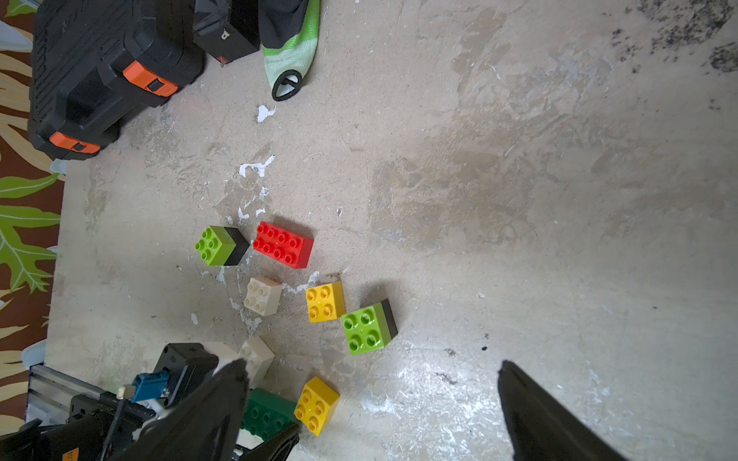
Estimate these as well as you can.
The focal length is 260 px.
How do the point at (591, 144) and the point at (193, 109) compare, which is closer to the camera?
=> The point at (591, 144)
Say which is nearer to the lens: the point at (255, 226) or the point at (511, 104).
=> The point at (511, 104)
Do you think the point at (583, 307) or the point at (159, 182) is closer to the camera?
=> The point at (583, 307)
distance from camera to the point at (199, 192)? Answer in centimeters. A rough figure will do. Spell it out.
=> Thirty-seven centimetres
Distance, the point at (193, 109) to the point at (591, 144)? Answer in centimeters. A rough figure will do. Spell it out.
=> Forty-nine centimetres
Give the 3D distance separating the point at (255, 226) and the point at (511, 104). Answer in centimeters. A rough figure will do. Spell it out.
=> Thirty centimetres
